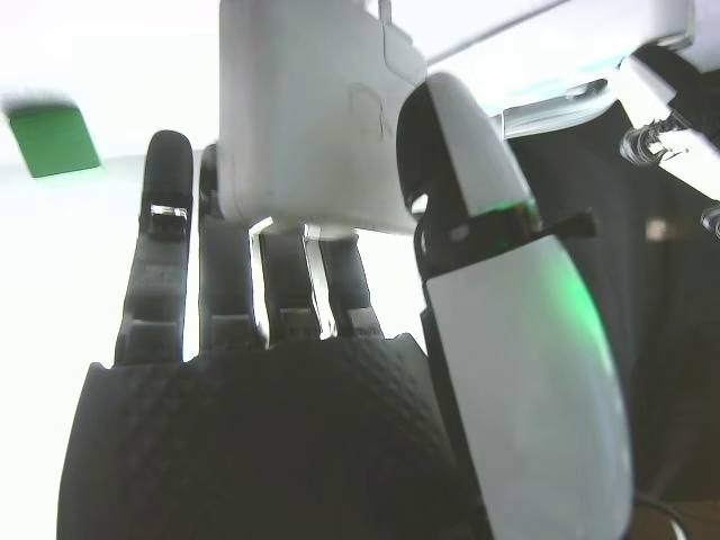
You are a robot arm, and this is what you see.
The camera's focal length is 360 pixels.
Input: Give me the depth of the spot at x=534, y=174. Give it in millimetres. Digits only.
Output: 672
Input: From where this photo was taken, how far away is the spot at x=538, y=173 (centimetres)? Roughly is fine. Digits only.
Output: 67
